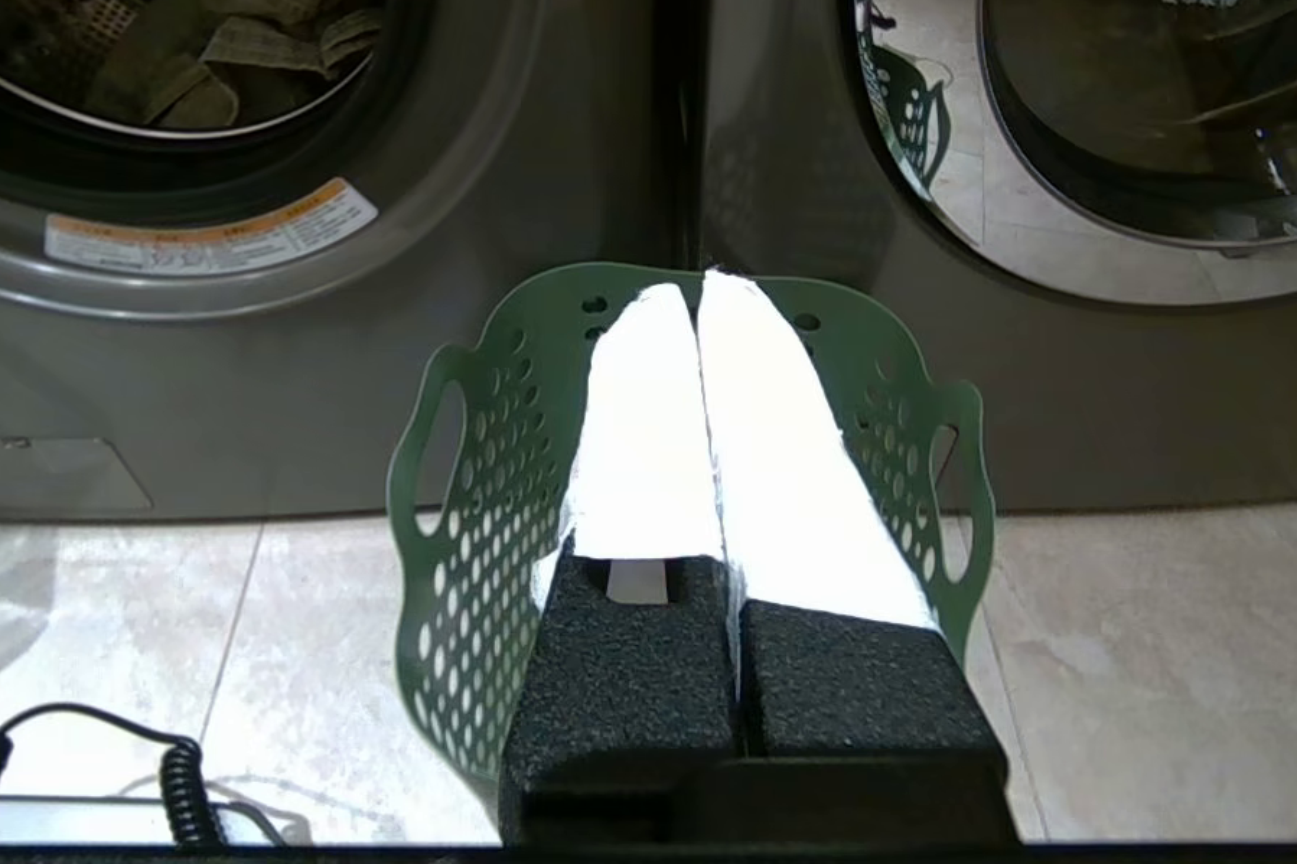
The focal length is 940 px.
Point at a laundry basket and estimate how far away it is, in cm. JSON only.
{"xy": [469, 548], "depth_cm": 61.8}
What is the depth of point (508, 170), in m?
0.608
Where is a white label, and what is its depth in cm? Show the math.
Location: (244, 245)
Edge pixels: (48, 256), (377, 214)
Apparent size = sqrt((377 - 48)^2 + (256 - 214)^2) = 332 px
Real size: about 23.9 cm
Depth = focal length * real size / apparent size = 940 * 23.9 / 332 = 67.7 cm
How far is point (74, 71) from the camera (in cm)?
79.6
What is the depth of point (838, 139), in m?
0.576
